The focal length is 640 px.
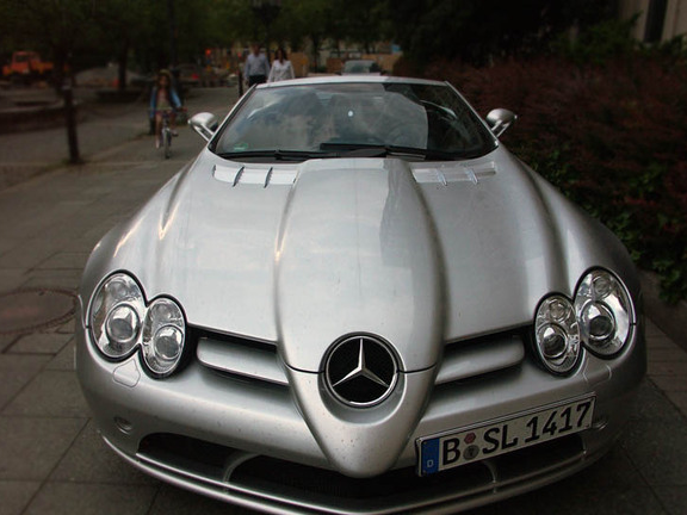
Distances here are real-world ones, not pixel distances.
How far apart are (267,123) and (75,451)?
6.38ft

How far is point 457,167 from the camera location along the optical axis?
3.05 m

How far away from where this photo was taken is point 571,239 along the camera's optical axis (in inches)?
99.0

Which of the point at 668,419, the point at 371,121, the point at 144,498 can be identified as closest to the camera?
the point at 144,498

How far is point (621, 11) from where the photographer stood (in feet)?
48.1

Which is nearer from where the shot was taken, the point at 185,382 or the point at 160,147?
the point at 185,382

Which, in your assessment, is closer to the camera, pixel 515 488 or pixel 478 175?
pixel 515 488

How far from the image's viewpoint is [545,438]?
6.78 feet

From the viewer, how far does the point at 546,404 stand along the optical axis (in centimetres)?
204

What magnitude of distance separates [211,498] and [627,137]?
345cm

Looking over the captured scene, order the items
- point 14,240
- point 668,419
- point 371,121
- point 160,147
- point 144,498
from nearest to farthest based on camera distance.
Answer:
1. point 144,498
2. point 668,419
3. point 371,121
4. point 14,240
5. point 160,147

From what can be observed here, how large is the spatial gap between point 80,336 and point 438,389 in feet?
4.43

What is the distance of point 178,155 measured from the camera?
1227cm

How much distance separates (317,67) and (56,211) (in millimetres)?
46497

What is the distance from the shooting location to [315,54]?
56.7 metres

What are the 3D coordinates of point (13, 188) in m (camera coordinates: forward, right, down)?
(9.33, -4.80, -1.00)

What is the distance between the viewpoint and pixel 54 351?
3.83m

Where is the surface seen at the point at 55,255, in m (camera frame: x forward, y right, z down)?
(5.78, -2.60, -0.02)

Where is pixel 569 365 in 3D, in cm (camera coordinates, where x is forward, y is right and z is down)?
(214, 76, 36)

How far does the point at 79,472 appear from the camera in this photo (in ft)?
8.75

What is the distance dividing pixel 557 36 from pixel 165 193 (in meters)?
12.6

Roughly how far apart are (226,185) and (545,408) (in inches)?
67.3

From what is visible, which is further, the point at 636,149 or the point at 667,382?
the point at 636,149
